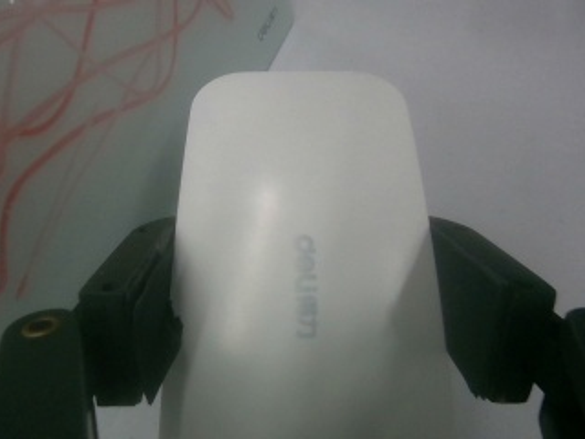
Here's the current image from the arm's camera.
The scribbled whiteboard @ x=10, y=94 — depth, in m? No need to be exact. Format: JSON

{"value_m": 0.09}

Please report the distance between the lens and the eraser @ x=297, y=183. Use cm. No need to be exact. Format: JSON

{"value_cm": 9}

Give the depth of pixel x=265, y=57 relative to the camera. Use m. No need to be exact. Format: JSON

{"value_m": 0.19}

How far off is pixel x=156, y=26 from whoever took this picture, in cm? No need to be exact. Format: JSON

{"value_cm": 13}

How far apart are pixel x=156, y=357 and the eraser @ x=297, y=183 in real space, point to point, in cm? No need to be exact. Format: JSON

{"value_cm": 5}

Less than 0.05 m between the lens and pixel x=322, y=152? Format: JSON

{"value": false}

